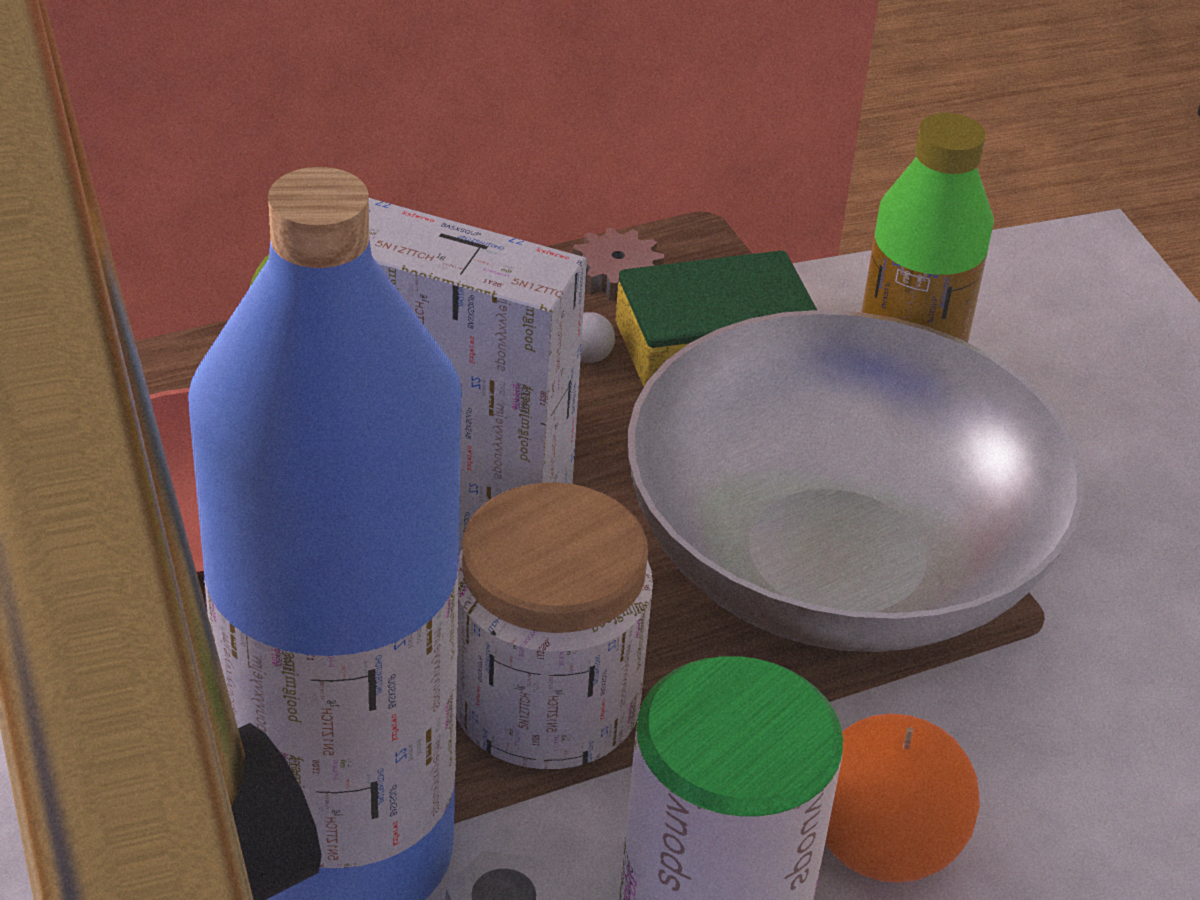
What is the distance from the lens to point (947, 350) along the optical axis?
102.9 centimetres

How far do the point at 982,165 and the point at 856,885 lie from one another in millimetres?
1622

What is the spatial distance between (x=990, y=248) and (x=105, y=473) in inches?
31.57

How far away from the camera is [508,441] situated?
2.922ft

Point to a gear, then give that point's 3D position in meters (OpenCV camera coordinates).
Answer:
[614, 258], at (0.008, -0.099, 1.144)

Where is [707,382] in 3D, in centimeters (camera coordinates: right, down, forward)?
(5.0, -3.1, 102.5)

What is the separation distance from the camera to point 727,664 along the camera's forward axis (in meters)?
0.806

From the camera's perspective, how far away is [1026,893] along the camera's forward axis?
0.873m

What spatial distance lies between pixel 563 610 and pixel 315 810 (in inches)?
4.80

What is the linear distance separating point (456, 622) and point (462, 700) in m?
0.124

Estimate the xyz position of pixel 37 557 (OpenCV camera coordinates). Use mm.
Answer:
(-115, 22, 450)

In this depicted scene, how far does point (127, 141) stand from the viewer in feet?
4.530

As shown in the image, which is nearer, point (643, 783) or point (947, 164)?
point (643, 783)

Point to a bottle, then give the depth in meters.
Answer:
[337, 540], 0.700 meters

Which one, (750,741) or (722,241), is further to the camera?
(722,241)

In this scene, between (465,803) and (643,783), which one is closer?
(643,783)

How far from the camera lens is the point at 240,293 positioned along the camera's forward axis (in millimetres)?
1488

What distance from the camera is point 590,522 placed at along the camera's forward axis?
0.874 metres

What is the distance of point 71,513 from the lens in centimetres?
45.5
